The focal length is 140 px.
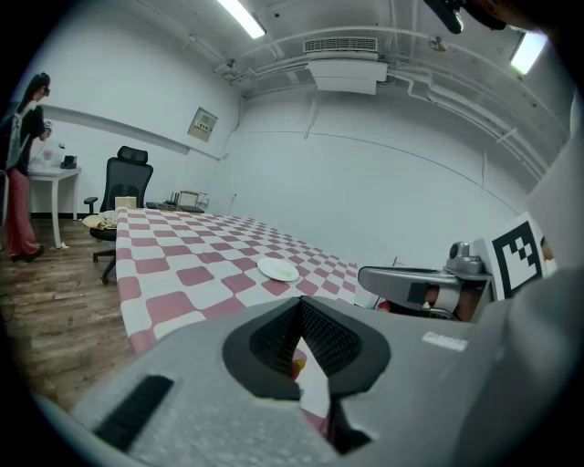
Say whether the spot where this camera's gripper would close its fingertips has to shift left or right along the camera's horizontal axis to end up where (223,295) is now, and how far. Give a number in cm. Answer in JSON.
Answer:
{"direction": "left", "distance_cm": 17.1}

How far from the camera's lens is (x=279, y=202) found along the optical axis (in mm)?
2021

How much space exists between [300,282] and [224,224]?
0.589 meters

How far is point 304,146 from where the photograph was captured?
73.47 inches

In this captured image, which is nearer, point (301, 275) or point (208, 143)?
point (301, 275)

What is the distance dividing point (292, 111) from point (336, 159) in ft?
4.236

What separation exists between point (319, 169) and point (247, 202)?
1.305 meters

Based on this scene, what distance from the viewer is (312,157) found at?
1.814 meters

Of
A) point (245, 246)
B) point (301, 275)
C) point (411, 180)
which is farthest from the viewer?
point (411, 180)

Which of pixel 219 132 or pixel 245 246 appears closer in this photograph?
pixel 245 246

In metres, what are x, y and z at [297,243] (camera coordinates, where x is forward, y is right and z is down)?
(0.941, 0.015, 0.091)

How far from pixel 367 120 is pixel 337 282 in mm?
2173

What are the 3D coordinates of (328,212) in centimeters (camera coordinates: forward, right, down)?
(173.3, 42.7, -23.0)

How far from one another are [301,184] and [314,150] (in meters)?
0.550

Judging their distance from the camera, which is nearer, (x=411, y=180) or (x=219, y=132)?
(x=411, y=180)

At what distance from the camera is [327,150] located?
173.0 centimetres

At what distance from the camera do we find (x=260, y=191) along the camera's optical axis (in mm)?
2167

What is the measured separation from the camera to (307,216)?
1.843 metres

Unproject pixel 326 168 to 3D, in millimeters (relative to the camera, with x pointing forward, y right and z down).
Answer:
(1736, 422, -844)

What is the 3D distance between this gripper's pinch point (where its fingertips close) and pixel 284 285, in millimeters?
320

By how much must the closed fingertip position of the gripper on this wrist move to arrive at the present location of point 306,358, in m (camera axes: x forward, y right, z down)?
(0.080, 0.012, 0.170)

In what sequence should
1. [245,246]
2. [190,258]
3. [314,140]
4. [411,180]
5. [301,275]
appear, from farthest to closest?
[314,140], [411,180], [245,246], [301,275], [190,258]

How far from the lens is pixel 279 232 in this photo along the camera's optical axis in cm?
110.4

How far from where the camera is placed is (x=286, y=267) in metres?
0.517

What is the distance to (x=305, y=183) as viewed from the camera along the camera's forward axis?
1.857 metres

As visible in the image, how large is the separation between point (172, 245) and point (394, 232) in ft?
6.172

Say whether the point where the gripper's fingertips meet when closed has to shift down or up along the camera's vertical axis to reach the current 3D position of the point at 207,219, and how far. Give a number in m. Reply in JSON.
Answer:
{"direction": "up", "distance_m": 0.124}
